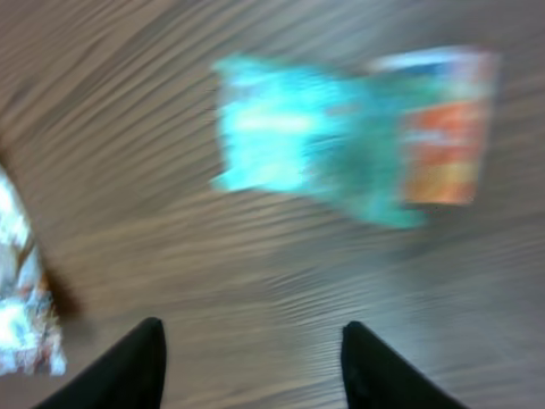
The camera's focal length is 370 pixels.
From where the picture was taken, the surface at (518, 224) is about 0.21 m away.
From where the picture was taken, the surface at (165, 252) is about 0.28 m away.
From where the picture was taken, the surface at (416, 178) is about 0.22 m away.
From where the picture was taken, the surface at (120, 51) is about 0.23 m away.
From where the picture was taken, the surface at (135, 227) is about 0.27 m away.
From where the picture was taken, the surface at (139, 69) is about 0.23 m away.
